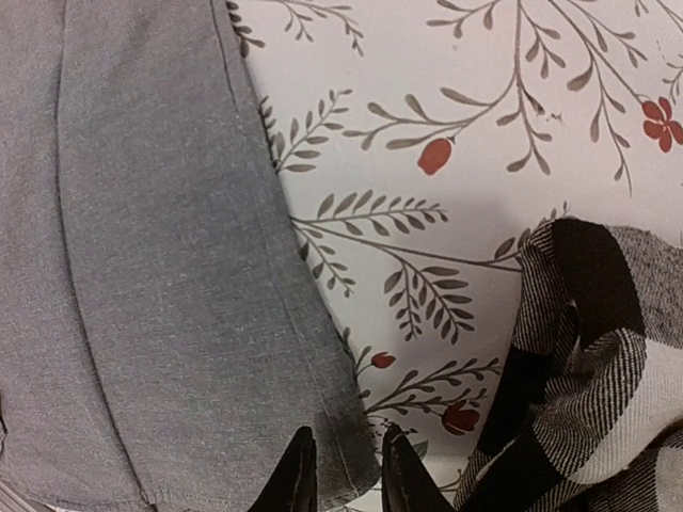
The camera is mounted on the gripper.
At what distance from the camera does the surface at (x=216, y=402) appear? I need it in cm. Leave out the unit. 11.6
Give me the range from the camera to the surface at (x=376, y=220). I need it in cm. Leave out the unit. 9.9
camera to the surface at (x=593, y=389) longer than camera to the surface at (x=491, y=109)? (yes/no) No.
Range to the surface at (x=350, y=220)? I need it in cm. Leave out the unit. 10.0
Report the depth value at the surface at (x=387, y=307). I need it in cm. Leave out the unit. 10.1
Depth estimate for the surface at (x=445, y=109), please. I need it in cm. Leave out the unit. 9.2
